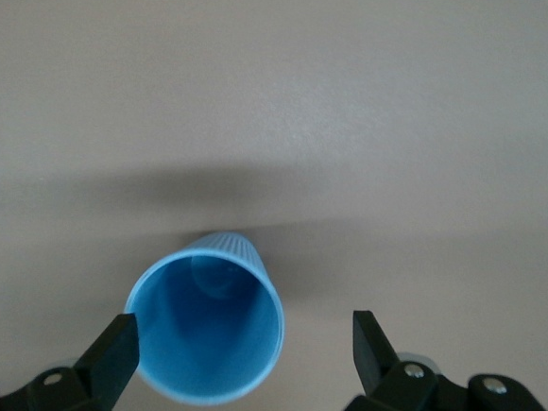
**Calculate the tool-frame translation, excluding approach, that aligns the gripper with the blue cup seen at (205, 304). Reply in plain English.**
To center the blue cup seen at (205, 304) on the tool axis, the gripper moves 35 millimetres left and 38 millimetres down.

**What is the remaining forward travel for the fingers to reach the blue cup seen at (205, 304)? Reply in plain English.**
Only counting the approach direction, the blue cup seen at (205, 304) is forward of the fingertip plane by 96 millimetres.

